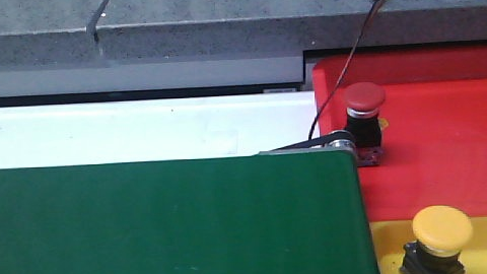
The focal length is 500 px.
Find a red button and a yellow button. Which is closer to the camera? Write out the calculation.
Red button: pixel (364, 96), depth: about 43.3 cm
Yellow button: pixel (440, 227), depth: about 32.5 cm
Depths: 32.5 < 43.3
Closer: yellow button
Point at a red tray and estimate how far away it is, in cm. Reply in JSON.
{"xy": [484, 136], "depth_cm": 49.9}
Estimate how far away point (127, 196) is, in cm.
38.2
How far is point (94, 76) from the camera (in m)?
0.587
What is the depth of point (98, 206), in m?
0.376
